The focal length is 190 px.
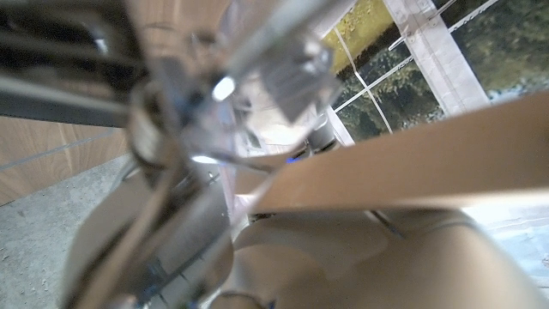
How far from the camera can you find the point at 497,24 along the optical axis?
22.3cm

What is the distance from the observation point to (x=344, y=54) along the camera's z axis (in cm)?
35.9

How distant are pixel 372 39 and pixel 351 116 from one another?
4.94 inches

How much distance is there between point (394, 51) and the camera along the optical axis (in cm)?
30.0

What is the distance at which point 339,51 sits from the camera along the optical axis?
0.364m

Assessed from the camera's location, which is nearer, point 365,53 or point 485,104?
point 485,104

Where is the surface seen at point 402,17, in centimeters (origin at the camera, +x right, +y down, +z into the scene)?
(19.7, -19.3, 28.3)

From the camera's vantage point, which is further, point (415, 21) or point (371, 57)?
point (371, 57)

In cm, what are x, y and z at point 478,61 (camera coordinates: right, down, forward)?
(26.5, -11.4, 24.3)

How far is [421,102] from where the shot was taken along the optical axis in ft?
0.976

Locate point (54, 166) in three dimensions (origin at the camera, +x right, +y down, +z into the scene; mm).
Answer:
(-558, 18, 494)

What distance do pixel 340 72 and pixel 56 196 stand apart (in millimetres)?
841

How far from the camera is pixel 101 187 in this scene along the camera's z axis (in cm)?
64.5

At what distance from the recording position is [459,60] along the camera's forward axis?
9.99 inches

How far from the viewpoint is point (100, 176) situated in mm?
653

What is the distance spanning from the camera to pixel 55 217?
21.92 inches

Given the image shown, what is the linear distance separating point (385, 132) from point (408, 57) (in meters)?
0.116

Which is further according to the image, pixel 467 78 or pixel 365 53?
pixel 365 53

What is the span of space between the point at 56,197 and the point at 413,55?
3.051 feet

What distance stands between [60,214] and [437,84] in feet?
3.092
